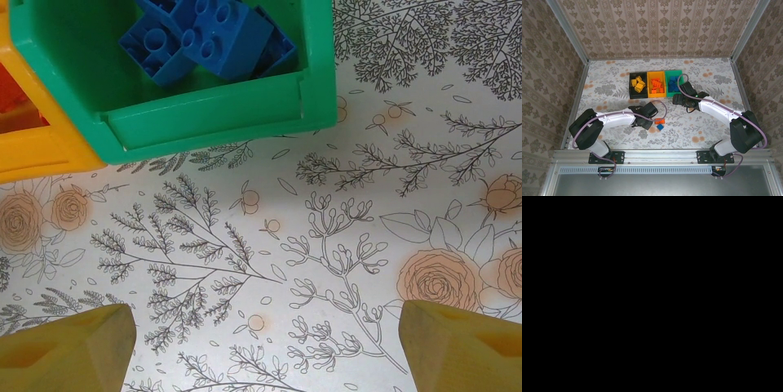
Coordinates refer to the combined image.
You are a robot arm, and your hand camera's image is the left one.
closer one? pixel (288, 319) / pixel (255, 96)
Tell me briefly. The nearer to the camera, of pixel (288, 319) and pixel (255, 96), is pixel (255, 96).
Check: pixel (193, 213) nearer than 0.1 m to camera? No
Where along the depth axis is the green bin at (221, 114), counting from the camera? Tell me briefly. The distance from the camera to the green bin at (221, 114) is 0.144 m.
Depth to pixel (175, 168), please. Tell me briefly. Pixel (175, 168) lies at roughly 0.192 m from the camera.
